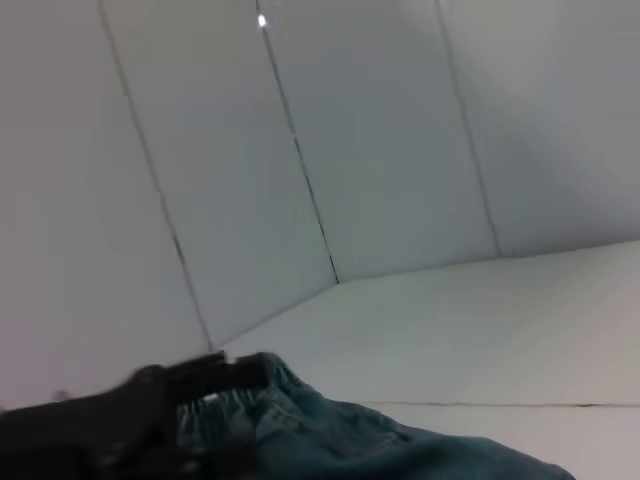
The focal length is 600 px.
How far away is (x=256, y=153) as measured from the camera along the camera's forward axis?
47.87 inches

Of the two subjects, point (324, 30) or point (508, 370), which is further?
point (324, 30)

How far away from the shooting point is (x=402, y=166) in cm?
118.9

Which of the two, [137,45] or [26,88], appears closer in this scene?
[26,88]

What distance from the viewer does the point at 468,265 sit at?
1152 mm

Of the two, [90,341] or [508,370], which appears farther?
[90,341]

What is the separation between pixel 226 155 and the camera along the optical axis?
1162mm

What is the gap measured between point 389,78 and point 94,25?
52.5cm

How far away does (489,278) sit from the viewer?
0.999 metres

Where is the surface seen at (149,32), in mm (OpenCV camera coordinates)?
(-310, -370, 1074)

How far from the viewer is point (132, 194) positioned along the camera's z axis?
3.323ft

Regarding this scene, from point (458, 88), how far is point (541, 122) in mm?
161

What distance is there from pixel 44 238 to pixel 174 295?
23.3 centimetres

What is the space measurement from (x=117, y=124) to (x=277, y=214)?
363 millimetres

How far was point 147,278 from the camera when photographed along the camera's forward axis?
101.3 cm

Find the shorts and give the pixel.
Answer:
(340, 440)

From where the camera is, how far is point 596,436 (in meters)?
0.439

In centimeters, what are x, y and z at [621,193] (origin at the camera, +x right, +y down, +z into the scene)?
(45.9, -7.6, 95.0)
